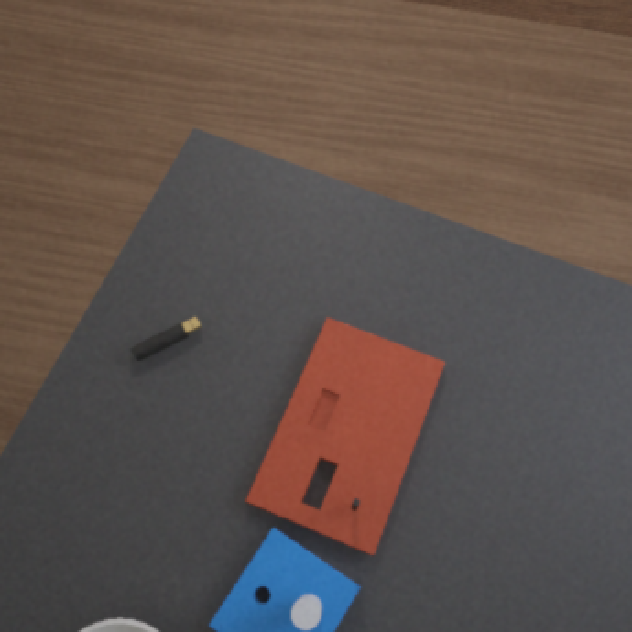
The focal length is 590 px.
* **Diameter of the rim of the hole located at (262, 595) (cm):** 1.1 centimetres
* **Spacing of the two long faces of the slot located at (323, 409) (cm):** 1.3 centimetres
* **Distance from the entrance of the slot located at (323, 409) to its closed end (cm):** 0.4 centimetres
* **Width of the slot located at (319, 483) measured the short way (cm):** 1.4 centimetres
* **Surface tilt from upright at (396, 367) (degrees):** 90°
